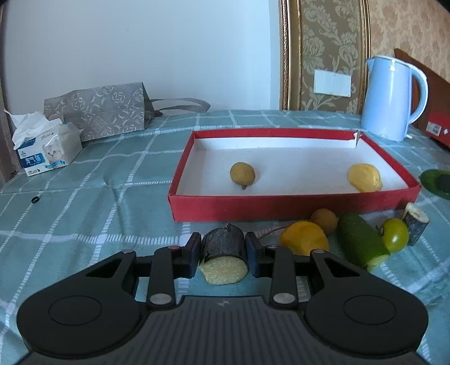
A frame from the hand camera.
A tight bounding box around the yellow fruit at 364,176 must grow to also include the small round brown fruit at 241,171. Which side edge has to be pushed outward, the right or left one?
left
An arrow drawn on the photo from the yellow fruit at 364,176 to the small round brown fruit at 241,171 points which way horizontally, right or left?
left
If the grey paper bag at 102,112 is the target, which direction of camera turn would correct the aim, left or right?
left
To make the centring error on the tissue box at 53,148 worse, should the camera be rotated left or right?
right
